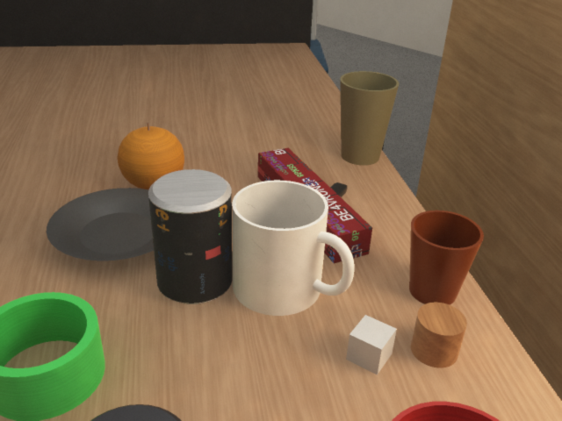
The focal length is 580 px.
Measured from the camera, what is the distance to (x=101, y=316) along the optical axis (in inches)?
21.06

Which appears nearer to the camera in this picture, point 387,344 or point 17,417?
point 17,417

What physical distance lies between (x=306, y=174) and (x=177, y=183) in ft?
0.713

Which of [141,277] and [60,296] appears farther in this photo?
[141,277]

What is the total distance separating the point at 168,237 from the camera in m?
0.511

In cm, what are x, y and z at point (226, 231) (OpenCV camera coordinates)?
(-4.9, 2.0, 53.1)

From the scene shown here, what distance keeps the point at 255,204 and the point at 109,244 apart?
0.568 ft

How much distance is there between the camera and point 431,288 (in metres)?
0.550

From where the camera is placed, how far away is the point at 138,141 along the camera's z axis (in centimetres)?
68.8

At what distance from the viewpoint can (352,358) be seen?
49.6 cm

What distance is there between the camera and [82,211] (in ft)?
2.171

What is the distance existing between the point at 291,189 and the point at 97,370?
239mm

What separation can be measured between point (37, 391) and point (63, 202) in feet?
1.059

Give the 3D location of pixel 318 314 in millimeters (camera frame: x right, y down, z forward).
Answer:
(35, 98, 548)

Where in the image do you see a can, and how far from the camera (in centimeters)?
[191, 235], 50.6 centimeters

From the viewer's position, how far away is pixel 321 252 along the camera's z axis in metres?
0.537

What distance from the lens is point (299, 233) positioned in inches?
19.65

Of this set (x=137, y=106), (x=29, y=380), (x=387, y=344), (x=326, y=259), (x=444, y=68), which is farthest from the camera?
(x=444, y=68)
